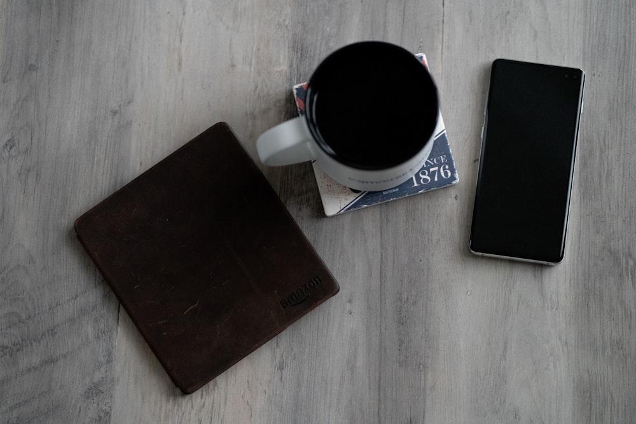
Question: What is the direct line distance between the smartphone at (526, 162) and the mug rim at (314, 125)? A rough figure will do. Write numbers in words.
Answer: eighteen centimetres

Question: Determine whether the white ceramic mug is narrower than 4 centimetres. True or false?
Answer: false

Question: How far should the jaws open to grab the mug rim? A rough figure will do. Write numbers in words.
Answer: eight centimetres

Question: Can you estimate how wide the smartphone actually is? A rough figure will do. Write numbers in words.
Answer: seven centimetres

